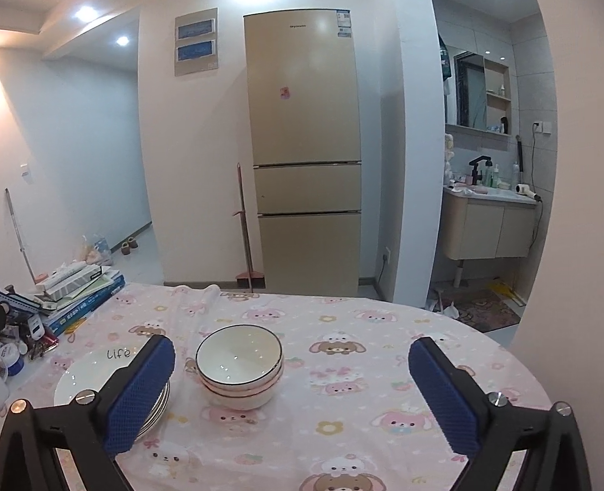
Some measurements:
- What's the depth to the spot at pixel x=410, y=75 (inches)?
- I'd say 46.4 inches.
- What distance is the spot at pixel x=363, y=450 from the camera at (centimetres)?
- 27.6 centimetres, roughly.
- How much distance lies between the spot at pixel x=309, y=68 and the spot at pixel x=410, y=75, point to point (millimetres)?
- approx 528 millimetres
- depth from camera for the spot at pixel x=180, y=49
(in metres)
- 1.457 metres, roughly.
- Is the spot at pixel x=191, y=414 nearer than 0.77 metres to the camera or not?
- yep
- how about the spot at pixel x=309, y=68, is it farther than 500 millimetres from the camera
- yep
